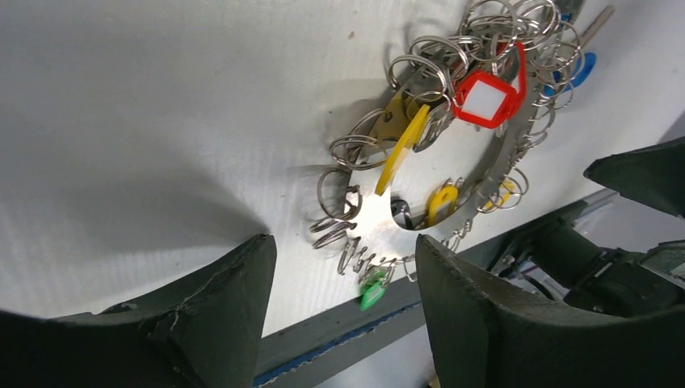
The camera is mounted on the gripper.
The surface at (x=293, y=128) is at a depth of 5.3 in.
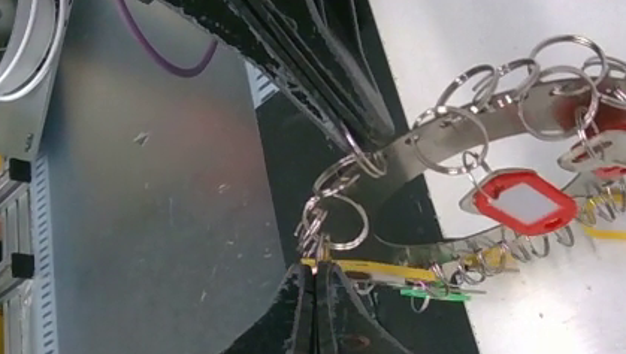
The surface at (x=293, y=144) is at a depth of 19.3 in.
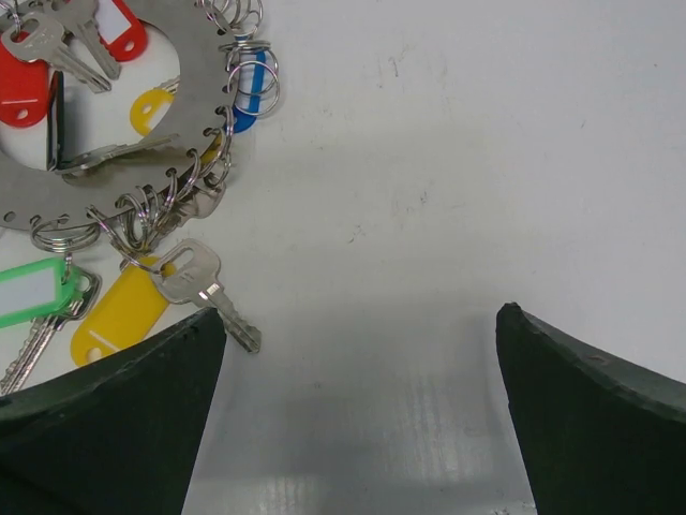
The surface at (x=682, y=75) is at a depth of 7.8 in.
